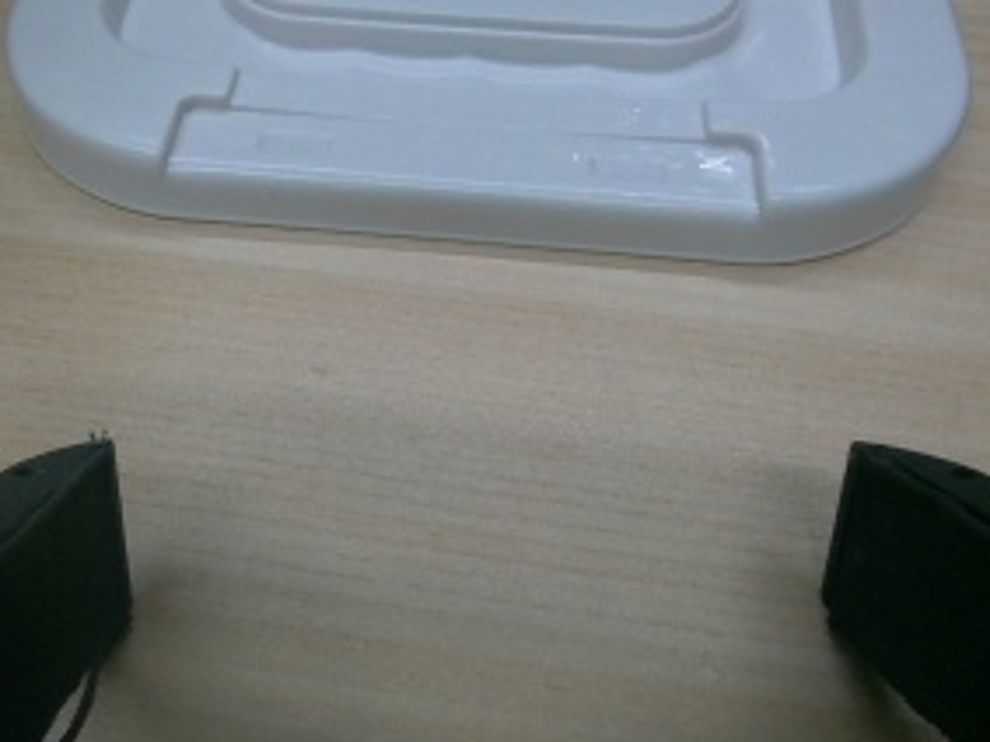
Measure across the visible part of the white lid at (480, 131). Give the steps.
Physical size ≈ 15.2 cm
Opposite edges: (33, 131), (956, 131)
Apparent size = 956 − 33 = 923 px
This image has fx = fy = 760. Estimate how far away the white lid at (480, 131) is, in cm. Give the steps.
Depth = focal length × physical size ÷ apparent size = 760 × 15.2 ÷ 923 = 12.5 cm
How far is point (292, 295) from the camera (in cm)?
12.3
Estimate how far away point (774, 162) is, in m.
0.118
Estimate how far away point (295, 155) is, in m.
0.123
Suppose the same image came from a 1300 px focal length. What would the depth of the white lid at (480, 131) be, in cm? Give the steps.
Depth = focal length × physical size ÷ apparent size = 1300 × 15.2 ÷ 923 = 21.4 cm
